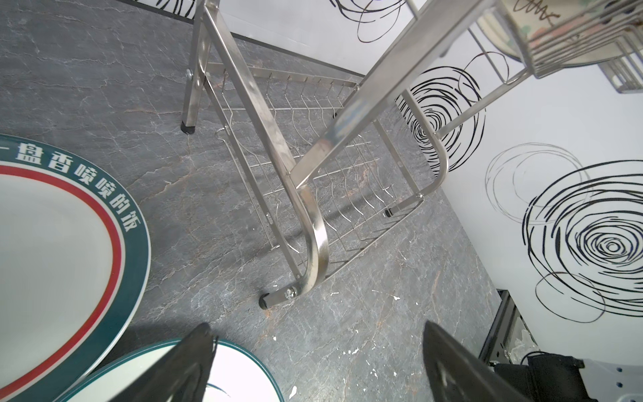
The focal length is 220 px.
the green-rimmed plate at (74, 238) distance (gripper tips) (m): 0.23
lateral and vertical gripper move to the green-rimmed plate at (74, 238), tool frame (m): 0.20 left, then 0.02 down
